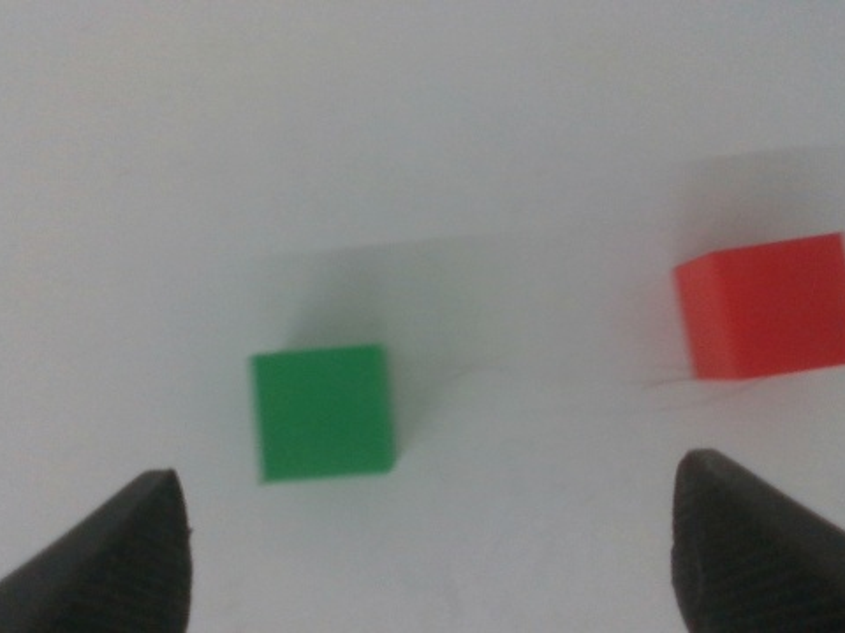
Which direction, left or right from the camera's perspective, does the green cube at [323, 414] travel if someone pushes it directly away from the red cube at [770, 305]?
A. right
B. left
B
Which sits closer to the frame's right border: the red cube at [770, 305] or the green cube at [323, 414]?
A. the red cube
B. the green cube
A
